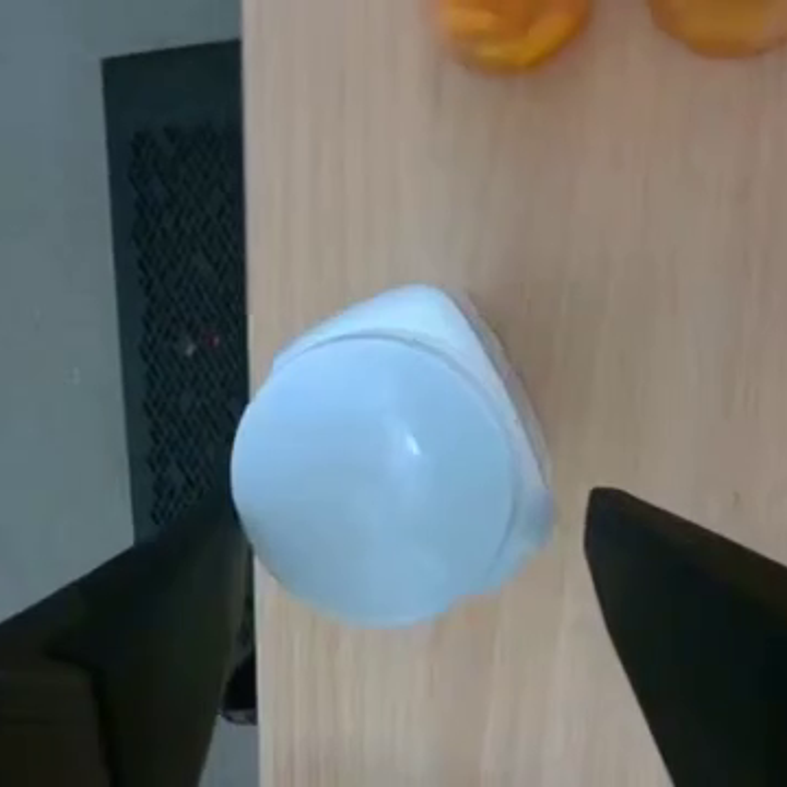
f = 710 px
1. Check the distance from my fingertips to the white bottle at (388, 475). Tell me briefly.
The white bottle at (388, 475) is located 21 millimetres from the end effector's fingertips.
